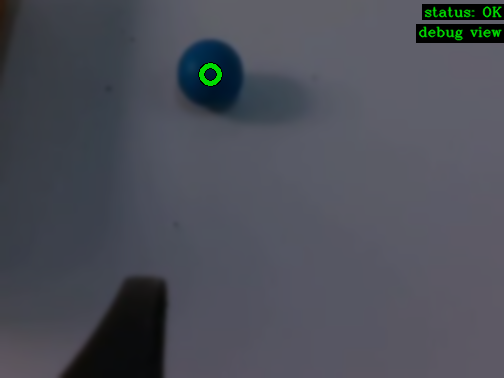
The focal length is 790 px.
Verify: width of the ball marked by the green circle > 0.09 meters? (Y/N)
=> N.
